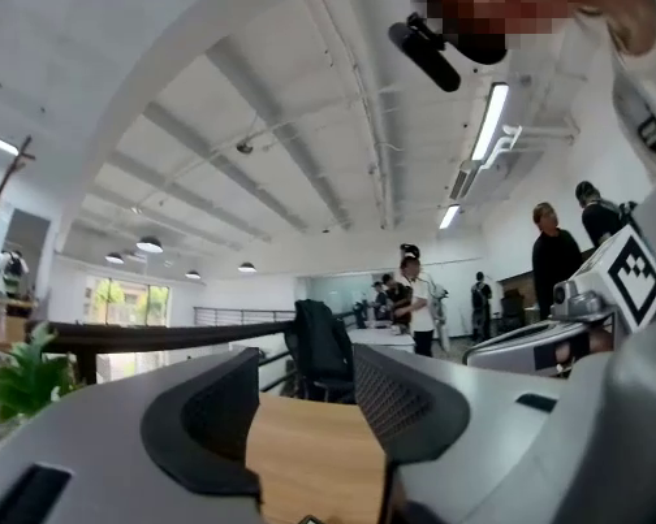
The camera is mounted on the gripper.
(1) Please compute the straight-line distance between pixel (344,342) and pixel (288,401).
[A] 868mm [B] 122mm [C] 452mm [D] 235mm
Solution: A
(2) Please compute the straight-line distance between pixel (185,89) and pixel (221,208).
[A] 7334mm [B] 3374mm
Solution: B
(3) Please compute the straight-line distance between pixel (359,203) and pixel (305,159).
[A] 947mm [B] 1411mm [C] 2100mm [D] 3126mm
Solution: C
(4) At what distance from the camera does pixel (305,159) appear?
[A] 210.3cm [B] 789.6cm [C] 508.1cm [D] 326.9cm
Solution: D
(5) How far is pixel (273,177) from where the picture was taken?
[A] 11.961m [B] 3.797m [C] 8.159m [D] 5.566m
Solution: B
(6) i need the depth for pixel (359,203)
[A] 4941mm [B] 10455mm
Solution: A
